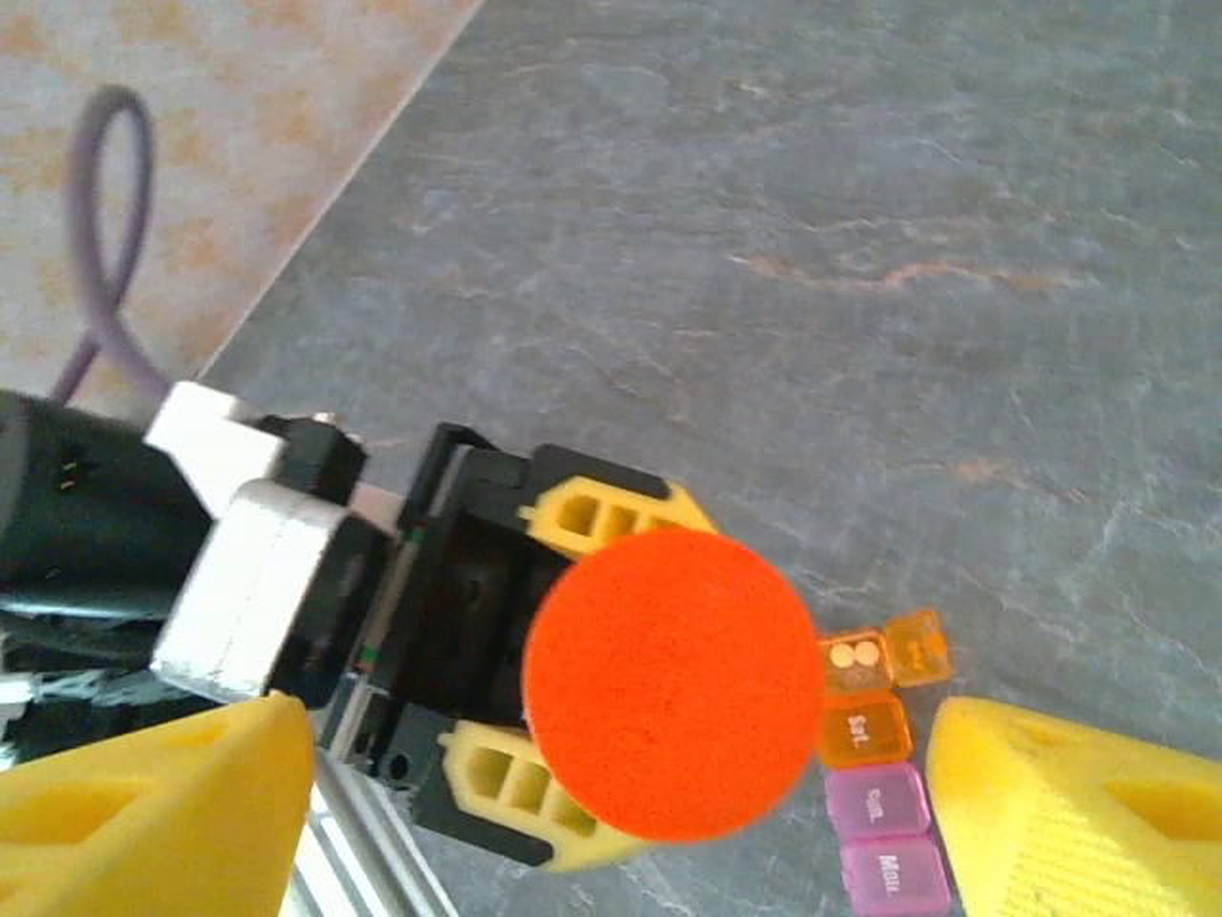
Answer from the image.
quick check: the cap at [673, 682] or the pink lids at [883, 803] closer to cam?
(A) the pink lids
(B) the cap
(B) the cap
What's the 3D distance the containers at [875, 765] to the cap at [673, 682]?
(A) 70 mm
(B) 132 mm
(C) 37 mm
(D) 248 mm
(D) 248 mm
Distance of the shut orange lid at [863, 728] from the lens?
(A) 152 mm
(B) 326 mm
(B) 326 mm
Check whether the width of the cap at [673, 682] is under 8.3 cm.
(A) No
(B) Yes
(B) Yes
